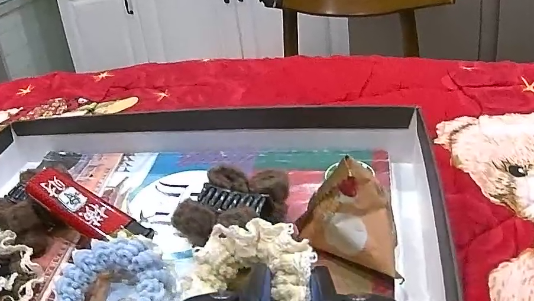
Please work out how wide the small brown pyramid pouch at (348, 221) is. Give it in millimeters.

42 millimeters wide.

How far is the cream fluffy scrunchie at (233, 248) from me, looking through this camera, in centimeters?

Roughly 14.4 centimeters.

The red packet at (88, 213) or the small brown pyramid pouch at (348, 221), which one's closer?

The small brown pyramid pouch is nearer the lens.

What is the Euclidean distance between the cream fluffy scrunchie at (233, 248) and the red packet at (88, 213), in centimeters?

~11.9 centimeters

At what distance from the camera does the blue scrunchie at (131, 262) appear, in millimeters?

195 millimeters, roughly.

